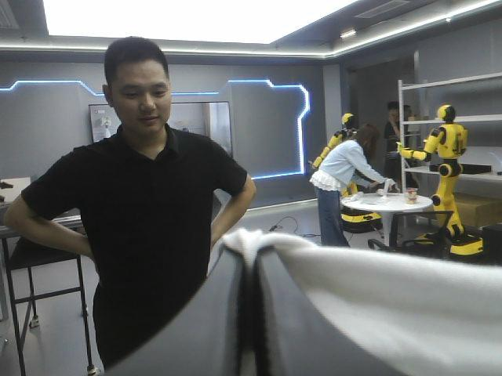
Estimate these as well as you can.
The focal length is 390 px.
How broad is the sleeve at (52, 193)? In centimetres, please. Answer in a sentence.
I'd estimate 13 cm.
